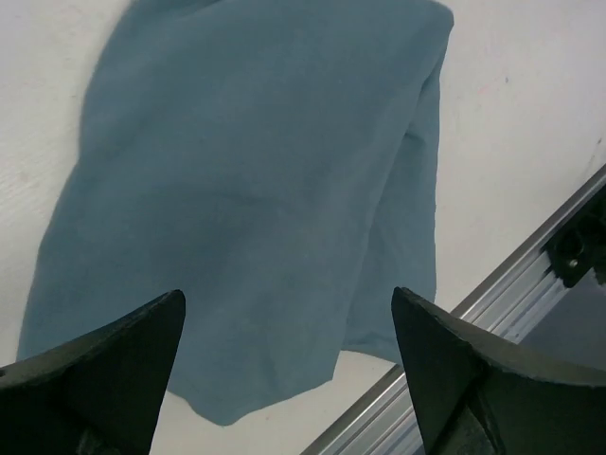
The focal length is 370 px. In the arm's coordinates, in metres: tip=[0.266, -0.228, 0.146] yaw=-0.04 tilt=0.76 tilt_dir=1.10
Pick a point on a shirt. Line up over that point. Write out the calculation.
Shirt: pixel (256, 190)
Going straight down, the gripper lands at: (228, 236)
Offset right in the picture ≈ 0.022 m
Offset up in the picture ≈ 0.033 m
Picture right, in the arm's axes = (cos(yaw), sin(yaw)) = (cos(-0.04), sin(-0.04)) = (0.999, -0.040)
Picture up, in the arm's axes = (-sin(yaw), cos(yaw)) = (0.040, 0.999)
Move = offset right × picture right + offset up × picture up = 0.022 × (0.999, -0.040) + 0.033 × (0.040, 0.999) = (0.023, 0.032) m
Target = tip + move = (0.266, -0.228) + (0.023, 0.032) = (0.289, -0.196) m
Length of the move = √(0.023² + 0.032²) = 0.039 m
Already lined up (within 0.02 m)? 0.039 ≥ 0.02, so no
